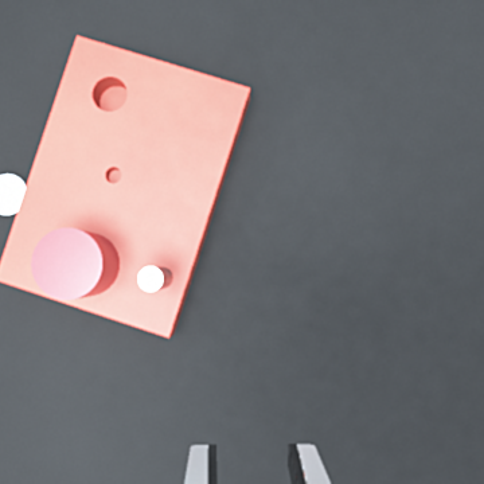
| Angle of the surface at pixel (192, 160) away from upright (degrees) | 90 |
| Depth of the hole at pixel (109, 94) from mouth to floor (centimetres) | 1.5 |
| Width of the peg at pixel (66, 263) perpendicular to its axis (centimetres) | 3.3 |
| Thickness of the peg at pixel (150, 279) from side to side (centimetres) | 1.1 |
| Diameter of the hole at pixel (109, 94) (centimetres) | 1.9 |
